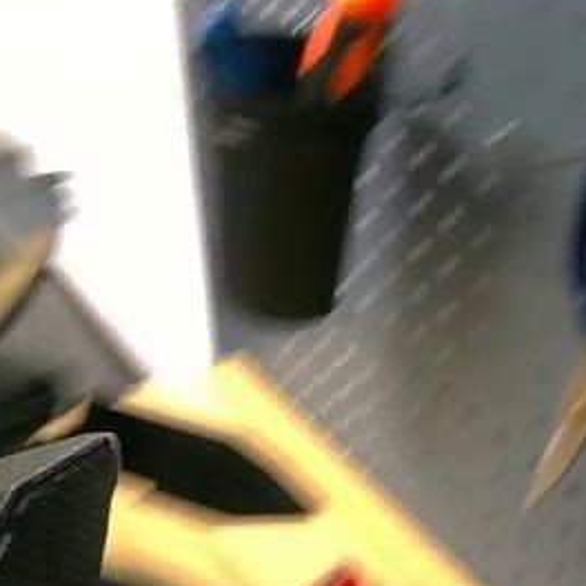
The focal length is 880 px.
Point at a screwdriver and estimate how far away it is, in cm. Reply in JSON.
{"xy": [365, 1], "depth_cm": 30.4}
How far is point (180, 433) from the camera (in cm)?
24.3
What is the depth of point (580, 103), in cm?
32.9
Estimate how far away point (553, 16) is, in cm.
32.6
